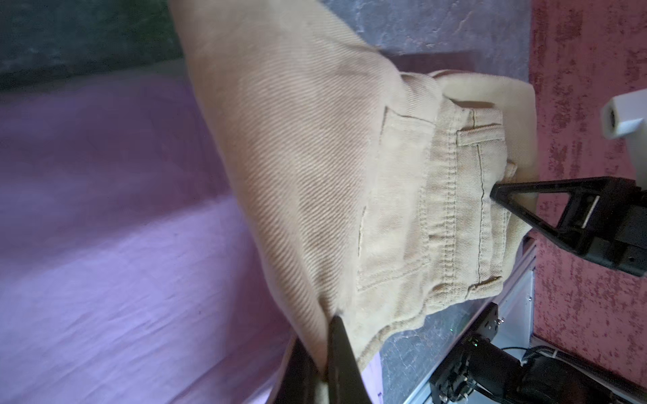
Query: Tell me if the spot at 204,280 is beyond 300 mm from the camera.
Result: no
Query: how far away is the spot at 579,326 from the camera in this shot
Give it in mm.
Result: roughly 519 mm
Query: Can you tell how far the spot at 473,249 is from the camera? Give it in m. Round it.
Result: roughly 0.24 m
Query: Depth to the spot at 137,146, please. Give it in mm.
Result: roughly 114 mm
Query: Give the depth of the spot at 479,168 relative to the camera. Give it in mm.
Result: roughly 232 mm
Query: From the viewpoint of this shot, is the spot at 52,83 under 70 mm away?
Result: no
